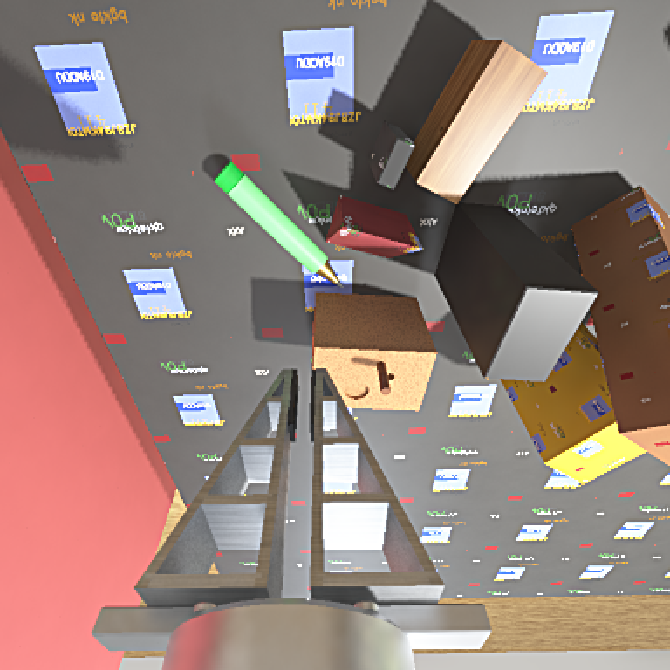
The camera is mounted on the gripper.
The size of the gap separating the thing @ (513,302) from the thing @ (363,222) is 3.6 centimeters.
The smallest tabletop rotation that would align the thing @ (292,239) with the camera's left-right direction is 48 deg.
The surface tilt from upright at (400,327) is 0 deg.
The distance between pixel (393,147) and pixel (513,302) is 11.0 centimeters.
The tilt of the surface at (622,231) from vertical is 0 deg.
